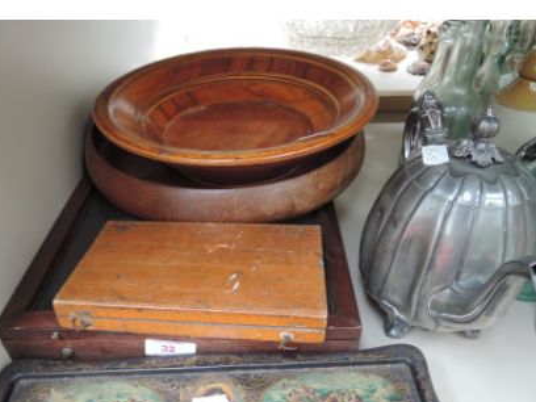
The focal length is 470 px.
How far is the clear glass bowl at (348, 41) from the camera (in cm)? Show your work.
Endpoints: (283, 25), (397, 26)
Physical size ≈ 20.4 cm
Apparent size = √((397 - 283)² + (26 - 25)²) = 114 px
Distance = focal length × physical size / apparent size = 470 × 20.4 / 114 = 84.1 cm
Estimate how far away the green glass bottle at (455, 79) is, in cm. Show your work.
Endpoints: (458, 20), (453, 139)
Physical size ≈ 16.2 cm
Apparent size = √((458 - 453)² + (139 - 20)²) = 119 px
Distance = focal length × physical size / apparent size = 470 × 16.2 / 119 = 64.0 cm
